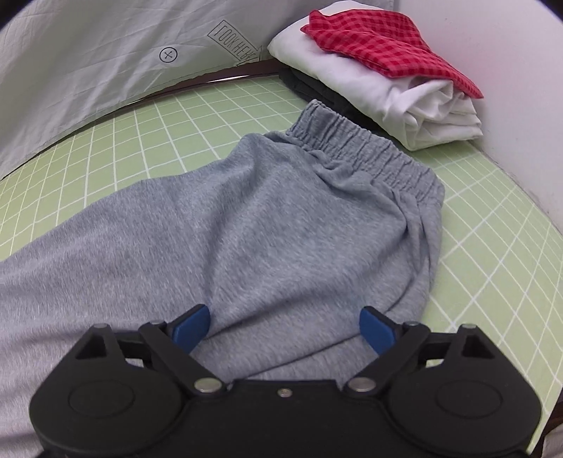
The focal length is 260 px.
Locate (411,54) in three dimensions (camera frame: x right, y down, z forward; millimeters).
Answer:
(142, -218, 218)

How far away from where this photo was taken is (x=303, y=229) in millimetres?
188

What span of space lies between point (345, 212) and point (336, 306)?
0.078m

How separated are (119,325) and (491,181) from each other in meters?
0.482

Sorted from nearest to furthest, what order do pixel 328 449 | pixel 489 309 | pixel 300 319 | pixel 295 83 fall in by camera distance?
pixel 328 449 < pixel 300 319 < pixel 489 309 < pixel 295 83

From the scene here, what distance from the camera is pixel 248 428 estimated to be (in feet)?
0.141

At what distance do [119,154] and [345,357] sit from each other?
1.072 ft

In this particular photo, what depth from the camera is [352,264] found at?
0.166 metres

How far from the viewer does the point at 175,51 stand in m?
0.309

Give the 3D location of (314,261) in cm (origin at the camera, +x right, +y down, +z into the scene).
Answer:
(1.7, 1.1, 16.9)

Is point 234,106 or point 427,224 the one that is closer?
point 427,224

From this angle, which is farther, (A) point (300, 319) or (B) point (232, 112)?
(B) point (232, 112)

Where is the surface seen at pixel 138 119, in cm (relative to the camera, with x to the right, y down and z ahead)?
(-23.2, -19.3, 32.6)

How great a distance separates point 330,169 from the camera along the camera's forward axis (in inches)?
8.90

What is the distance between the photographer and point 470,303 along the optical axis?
0.179 m

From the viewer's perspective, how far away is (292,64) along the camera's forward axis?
0.351 meters

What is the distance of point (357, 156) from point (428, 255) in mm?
106

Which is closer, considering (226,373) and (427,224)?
(226,373)

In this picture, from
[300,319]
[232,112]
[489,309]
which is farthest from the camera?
[232,112]

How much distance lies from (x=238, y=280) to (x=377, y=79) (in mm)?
257

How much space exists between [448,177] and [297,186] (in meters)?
0.224

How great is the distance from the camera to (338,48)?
0.858 ft

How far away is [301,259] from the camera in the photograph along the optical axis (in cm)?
17.1
